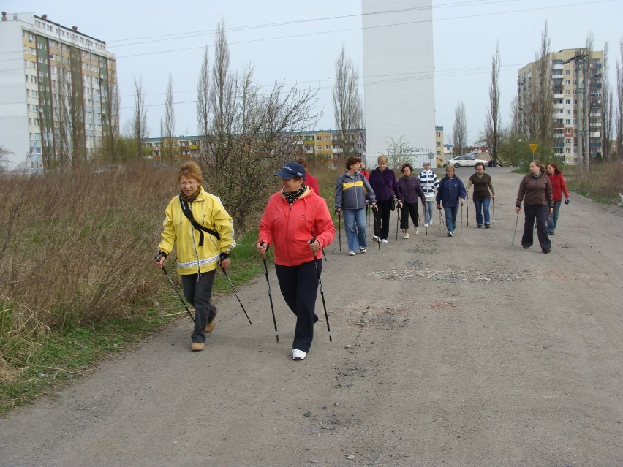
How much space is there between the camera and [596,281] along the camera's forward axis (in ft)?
32.7

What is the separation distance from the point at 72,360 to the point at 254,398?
6.97 feet

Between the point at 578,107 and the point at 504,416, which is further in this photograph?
the point at 578,107

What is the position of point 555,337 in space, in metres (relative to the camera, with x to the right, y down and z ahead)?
(2.65, 1.13, 6.92)

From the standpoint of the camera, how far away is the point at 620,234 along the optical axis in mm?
15828

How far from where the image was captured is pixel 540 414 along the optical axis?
191 inches

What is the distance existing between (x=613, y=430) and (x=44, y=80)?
39.3 m

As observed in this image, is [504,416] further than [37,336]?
No

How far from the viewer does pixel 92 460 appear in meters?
4.28

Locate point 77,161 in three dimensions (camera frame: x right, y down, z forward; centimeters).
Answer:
(-723, -224, 1970)

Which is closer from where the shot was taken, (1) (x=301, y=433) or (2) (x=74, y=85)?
(1) (x=301, y=433)

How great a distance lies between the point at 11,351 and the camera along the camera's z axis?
6090mm

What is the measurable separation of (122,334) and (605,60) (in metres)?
59.0

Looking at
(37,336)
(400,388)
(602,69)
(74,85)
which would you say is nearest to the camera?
(400,388)

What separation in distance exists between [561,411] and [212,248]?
12.5 ft

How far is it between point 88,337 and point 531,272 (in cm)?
736

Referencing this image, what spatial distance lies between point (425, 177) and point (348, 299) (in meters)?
9.80

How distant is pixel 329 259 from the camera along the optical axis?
13.2m

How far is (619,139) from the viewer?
54281 millimetres

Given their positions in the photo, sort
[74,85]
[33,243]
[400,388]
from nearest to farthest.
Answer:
[400,388] → [33,243] → [74,85]

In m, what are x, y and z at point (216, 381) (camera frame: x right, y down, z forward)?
(-0.86, 1.34, 5.80)

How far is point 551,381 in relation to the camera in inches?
218

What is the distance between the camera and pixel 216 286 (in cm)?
1029
